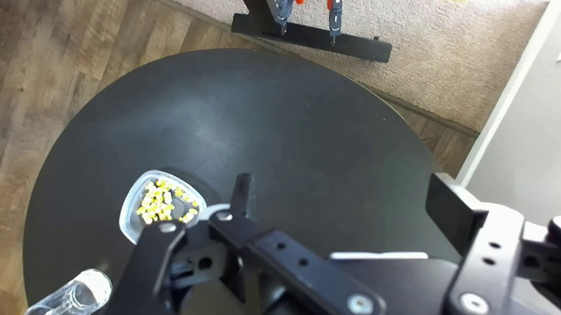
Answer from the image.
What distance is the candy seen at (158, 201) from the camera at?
746 millimeters

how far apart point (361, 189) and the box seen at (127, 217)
538 millimeters

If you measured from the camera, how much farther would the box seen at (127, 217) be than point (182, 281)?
633 millimeters

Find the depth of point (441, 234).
672 millimeters

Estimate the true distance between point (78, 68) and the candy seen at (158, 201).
1250 millimeters

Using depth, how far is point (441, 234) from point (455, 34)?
1060 millimeters

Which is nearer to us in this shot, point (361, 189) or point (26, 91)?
point (361, 189)

